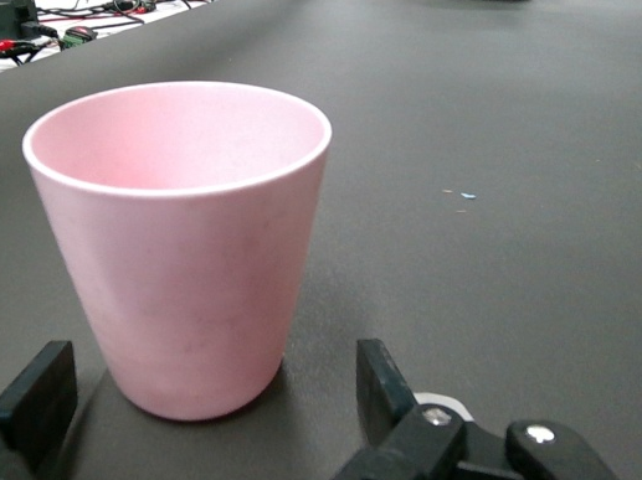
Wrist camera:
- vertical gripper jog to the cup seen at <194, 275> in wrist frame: Up: 2.0 inches.
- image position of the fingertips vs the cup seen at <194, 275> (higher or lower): Lower.
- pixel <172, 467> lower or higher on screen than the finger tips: Lower.
